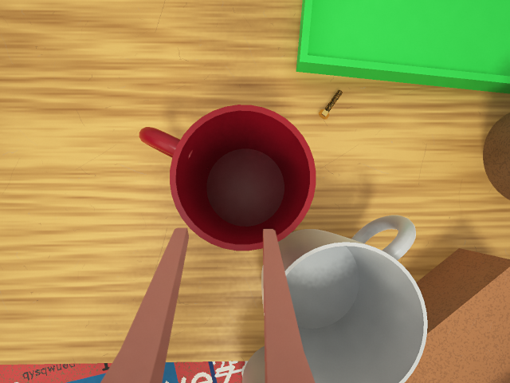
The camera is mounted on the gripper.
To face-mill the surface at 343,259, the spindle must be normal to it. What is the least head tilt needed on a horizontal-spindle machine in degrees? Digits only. 90
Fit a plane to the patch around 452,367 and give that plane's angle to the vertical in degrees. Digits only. 90
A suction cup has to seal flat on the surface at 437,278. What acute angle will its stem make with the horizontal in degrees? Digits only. 0
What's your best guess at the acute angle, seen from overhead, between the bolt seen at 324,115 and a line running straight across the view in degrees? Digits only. 54
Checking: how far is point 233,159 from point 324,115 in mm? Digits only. 87
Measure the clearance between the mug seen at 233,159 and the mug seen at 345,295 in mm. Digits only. 16
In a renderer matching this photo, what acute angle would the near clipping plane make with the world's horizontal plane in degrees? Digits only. 2
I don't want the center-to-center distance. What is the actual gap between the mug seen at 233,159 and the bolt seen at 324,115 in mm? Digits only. 53
